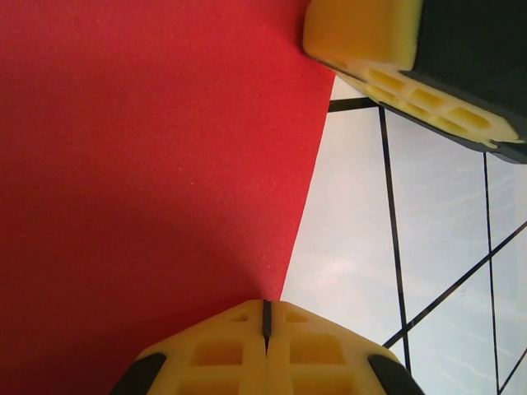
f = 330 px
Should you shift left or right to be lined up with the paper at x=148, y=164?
left
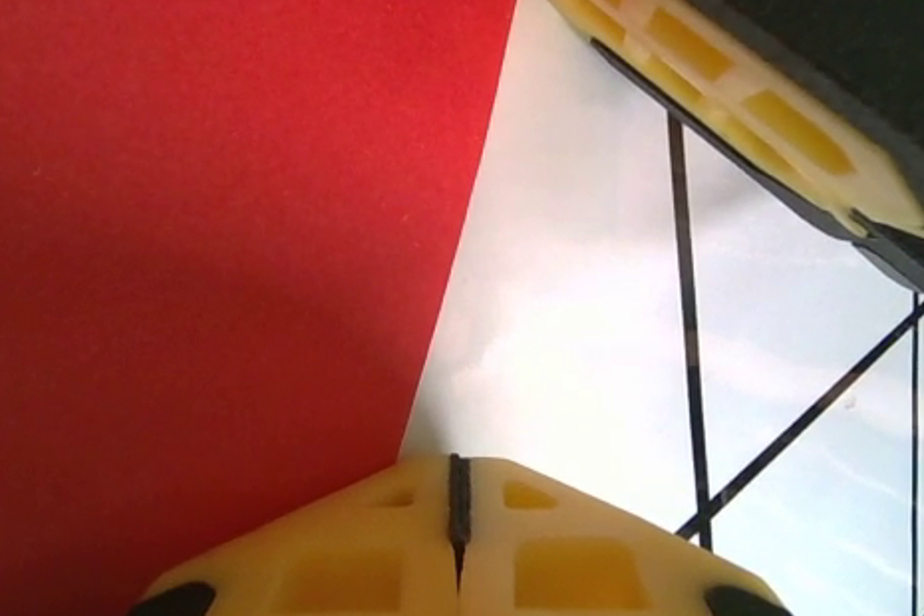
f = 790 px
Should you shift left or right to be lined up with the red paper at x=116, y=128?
left
